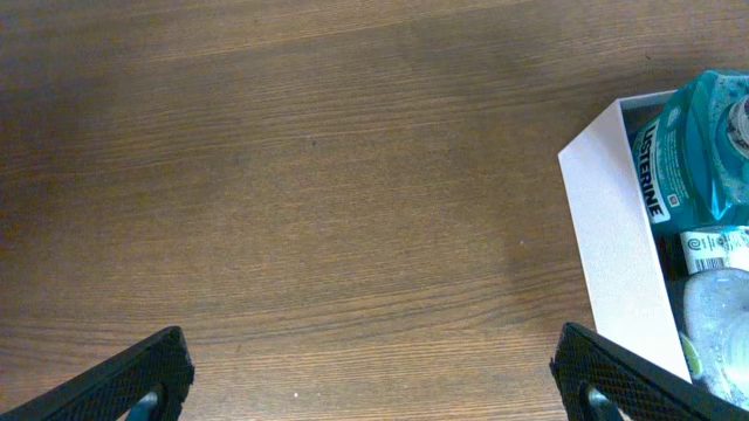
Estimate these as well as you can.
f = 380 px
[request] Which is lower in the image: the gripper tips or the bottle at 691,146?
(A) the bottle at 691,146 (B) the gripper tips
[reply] B
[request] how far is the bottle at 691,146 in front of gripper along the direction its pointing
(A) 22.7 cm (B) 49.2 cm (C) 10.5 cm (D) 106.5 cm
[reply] C
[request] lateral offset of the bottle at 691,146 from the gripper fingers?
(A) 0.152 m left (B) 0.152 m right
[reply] B
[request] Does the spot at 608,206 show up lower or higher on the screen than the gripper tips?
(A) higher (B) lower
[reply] A
